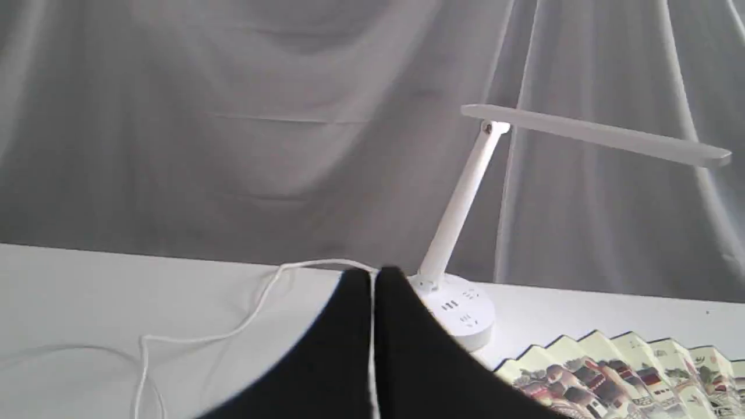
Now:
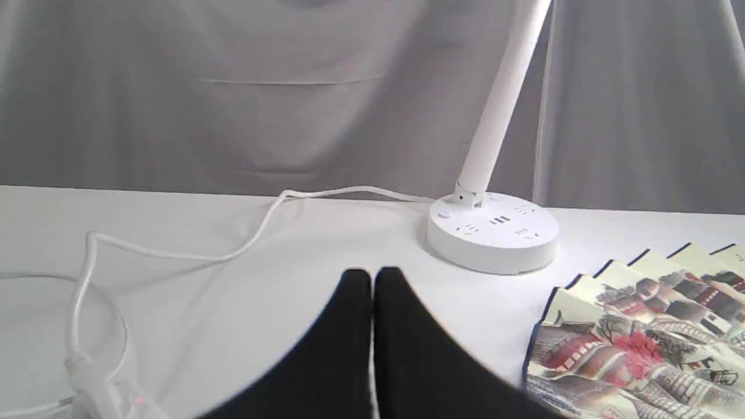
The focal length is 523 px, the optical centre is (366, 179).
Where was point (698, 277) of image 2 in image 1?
[595, 363]
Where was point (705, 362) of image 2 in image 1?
out of view
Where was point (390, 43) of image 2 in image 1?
[378, 91]
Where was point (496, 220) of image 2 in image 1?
[447, 305]
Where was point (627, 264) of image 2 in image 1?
[544, 348]
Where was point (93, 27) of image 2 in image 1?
[106, 61]
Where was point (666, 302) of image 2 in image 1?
[565, 387]
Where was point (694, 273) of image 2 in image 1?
[592, 359]
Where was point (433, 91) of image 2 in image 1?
[416, 134]
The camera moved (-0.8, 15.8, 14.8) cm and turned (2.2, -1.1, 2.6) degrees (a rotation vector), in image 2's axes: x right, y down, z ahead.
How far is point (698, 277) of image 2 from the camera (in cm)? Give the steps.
Same point in image 1: (595, 363)
Lens distortion: small
Without the rotation = (595, 363) rotated by (-2.2, 1.1, -2.6) degrees = (619, 377)
Shift in y = 377 - 277 = 100 px
Pixels from centre = 377 - 179 = 198 px
Depth = (focal length · move down - pixels from centre · move ahead) / shift = (523 · 15.8 - 198 · 14.8) / 100 = (8263.4 - 2930.4) / 100 = 5333 / 100 = 53.3 cm
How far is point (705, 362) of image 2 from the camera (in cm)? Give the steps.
Same point in image 1: out of view, so can't triangulate
Estimated depth ≈ 41.2 cm
